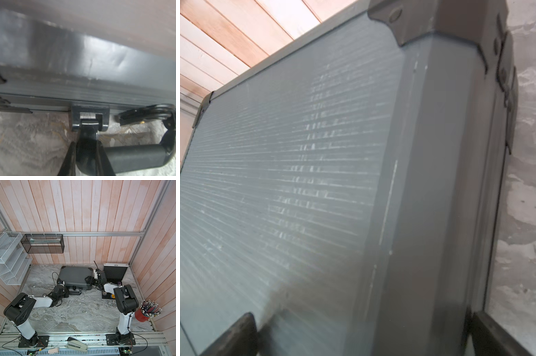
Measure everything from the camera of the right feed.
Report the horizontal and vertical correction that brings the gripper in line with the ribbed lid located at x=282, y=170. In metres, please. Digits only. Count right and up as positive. (-0.045, +0.045)
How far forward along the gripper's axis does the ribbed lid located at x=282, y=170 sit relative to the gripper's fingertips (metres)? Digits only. 0.051
